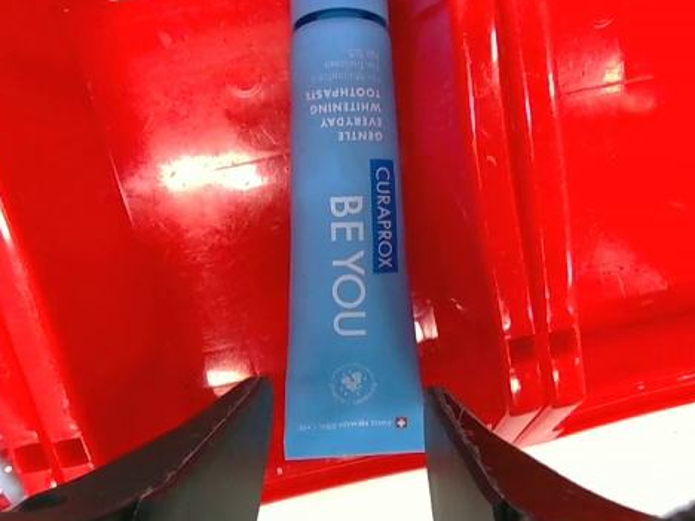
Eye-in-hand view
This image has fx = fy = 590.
Operator: State the distance between the gripper fingertips and the light-blue tube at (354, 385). I need it in inches.
Robot: 0.9 inches
